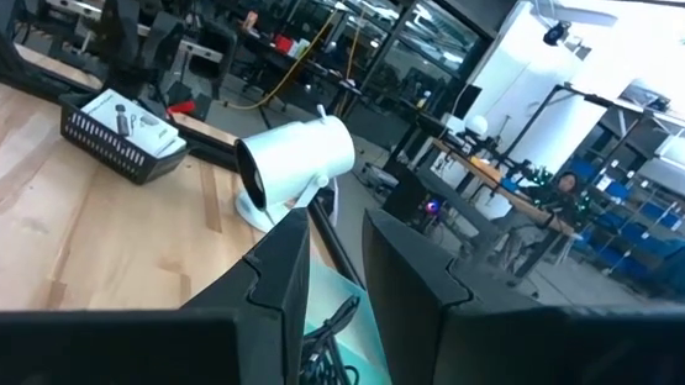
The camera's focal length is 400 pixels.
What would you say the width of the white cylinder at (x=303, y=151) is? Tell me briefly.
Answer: About 9.3 cm across.
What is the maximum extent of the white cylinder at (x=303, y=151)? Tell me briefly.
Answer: Approximately 17.2 cm.
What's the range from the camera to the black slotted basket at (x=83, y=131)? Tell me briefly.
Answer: It's roughly 50.1 cm from the lens.
